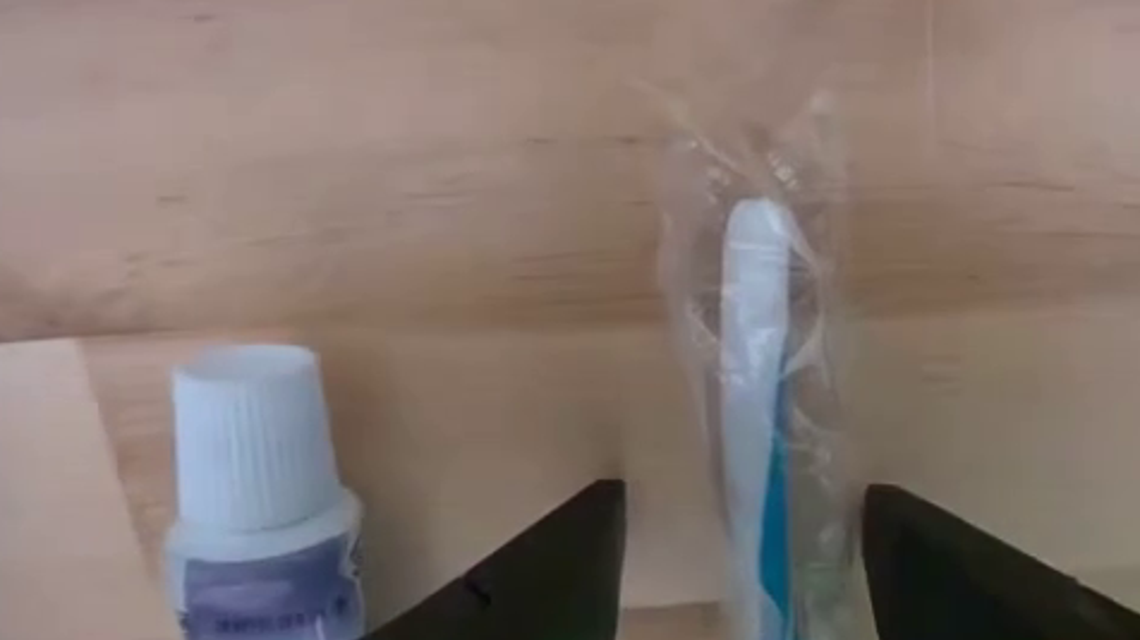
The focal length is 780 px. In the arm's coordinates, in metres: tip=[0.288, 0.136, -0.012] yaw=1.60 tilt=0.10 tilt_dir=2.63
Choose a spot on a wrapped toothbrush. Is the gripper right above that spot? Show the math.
Wrapped toothbrush: pixel (762, 425)
Spot straight below the gripper: (762, 512)
Gap right in the picture ≈ -0.001 m
Gap up in the picture ≈ 0.014 m
Picture right, in the arm's axes = (cos(yaw), sin(yaw)) = (cos(1.60), sin(1.60)) = (-0.029, 1.000)
Picture up, in the arm's axes = (-sin(yaw), cos(yaw)) = (-1.000, -0.029)
Move = gap right × picture right + gap up × picture up = -0.001 × (-0.029, 1.000) + 0.014 × (-1.000, -0.029) = (-0.014, -0.001) m
New position = tip + move = (0.288, 0.136) + (-0.014, -0.001) = (0.274, 0.135) m
Distance to move = √((-0.014)² + (-0.001)²) = 0.014 m
Lined up (within 0.02 m)? 0.014 < 0.02, so yes
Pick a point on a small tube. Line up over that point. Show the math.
Small tube: pixel (257, 518)
Spot straight below the gripper: (762, 512)
Gap right in the picture ≈ -0.060 m
Gap up in the picture ≈ 0.010 m
Picture right, in the arm's axes = (cos(yaw), sin(yaw)) = (cos(1.60), sin(1.60)) = (-0.029, 1.000)
Picture up, in the arm's axes = (-sin(yaw), cos(yaw)) = (-1.000, -0.029)
Move = gap right × picture right + gap up × picture up = -0.060 × (-0.029, 1.000) + 0.010 × (-1.000, -0.029) = (-0.008, -0.060) m
New position = tip + move = (0.288, 0.136) + (-0.008, -0.060) = (0.280, 0.076) m
Distance to move = √((-0.008)² + (-0.060)²) = 0.061 m
Lined up before moving (within 0.02 m)? 0.061 ≥ 0.02, so no
